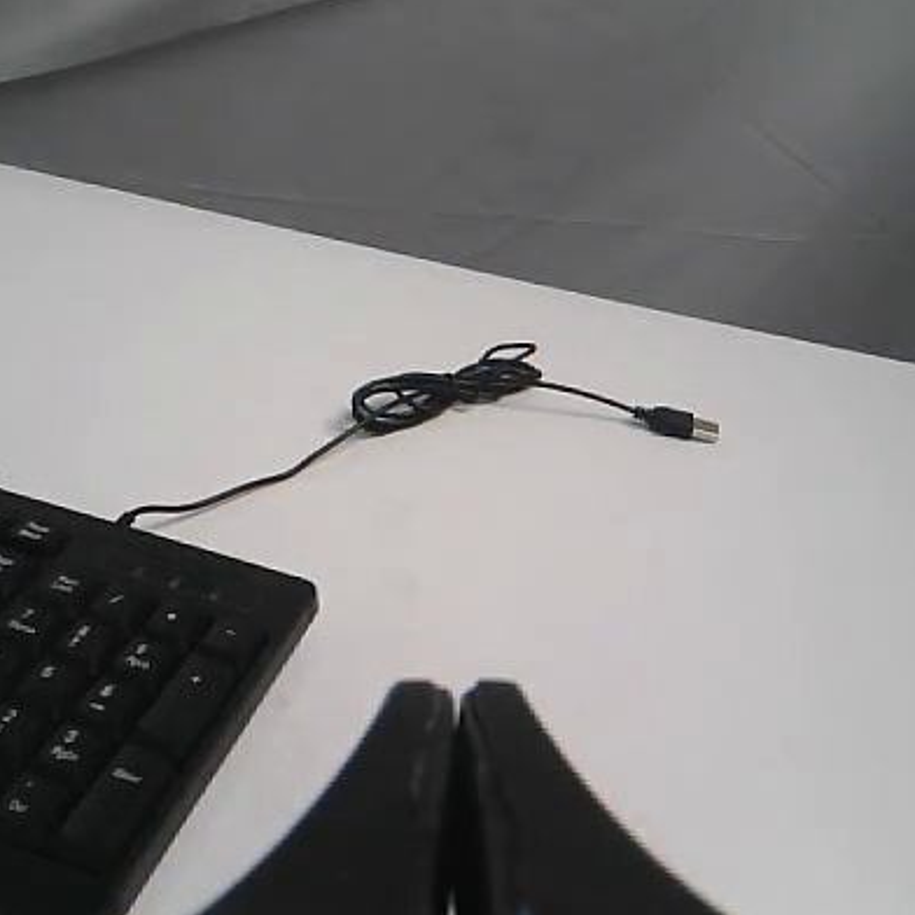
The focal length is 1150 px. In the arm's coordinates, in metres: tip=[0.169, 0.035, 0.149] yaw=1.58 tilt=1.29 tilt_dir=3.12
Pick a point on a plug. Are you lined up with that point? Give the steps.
Plug: pixel (680, 425)
Where the gripper would land, going straight down: below the picture
Offset right in the picture: about 0.135 m
Offset up in the picture: about 0.369 m
Picture right, in the arm's axes = (cos(yaw), sin(yaw)) = (cos(1.58), sin(1.58)) = (-0.009, 1.000)
Picture up, in the arm's axes = (-sin(yaw), cos(yaw)) = (-1.000, -0.009)
Move = offset right * picture right + offset up * picture up = 0.135 * (-0.009, 1.000) + 0.369 * (-1.000, -0.009) = (-0.370, 0.132) m
New position = tip + move = (0.169, 0.035) + (-0.370, 0.132) = (-0.201, 0.167) m
Distance to move = sqrt((-0.370)^2 + 0.132^2) = 0.393 m
Lined up (within 0.02 m)? 0.393 >= 0.02, so no
